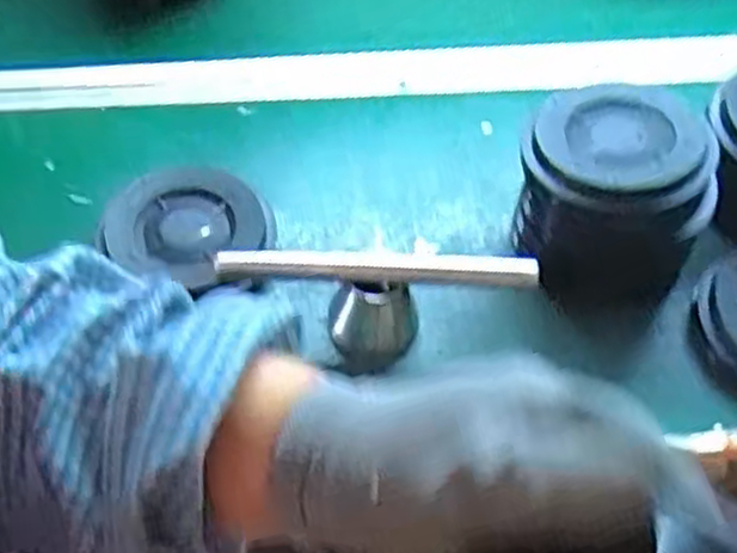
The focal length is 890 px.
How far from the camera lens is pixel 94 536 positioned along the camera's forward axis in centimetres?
30.5

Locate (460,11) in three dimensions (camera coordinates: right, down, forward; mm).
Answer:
(118, -339, 1135)

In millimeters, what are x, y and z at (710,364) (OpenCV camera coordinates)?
(240, 62, 627)

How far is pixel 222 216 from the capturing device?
2.094 feet

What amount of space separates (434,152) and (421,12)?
0.498 meters

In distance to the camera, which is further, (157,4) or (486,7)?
(486,7)

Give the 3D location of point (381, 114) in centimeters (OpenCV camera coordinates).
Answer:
(1.1, -13.2, 72.4)

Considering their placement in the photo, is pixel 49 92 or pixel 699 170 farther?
pixel 49 92

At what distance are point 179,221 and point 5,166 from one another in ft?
0.622

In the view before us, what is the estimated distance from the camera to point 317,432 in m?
0.291

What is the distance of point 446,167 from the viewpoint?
0.690 m

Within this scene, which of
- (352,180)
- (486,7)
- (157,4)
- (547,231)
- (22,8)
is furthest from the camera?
(486,7)

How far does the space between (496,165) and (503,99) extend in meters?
0.072

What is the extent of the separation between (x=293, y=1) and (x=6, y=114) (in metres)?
0.487

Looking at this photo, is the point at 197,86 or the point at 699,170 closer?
the point at 699,170

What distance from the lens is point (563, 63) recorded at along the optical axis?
0.751 metres

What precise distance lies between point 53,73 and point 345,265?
326 mm

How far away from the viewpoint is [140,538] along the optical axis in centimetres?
30.6

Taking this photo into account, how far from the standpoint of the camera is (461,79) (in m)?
0.737

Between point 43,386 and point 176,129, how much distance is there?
442 mm

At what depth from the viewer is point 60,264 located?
330mm

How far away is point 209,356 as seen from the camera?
0.298 m

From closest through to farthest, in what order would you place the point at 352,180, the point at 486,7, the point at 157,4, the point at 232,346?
the point at 232,346
the point at 352,180
the point at 157,4
the point at 486,7
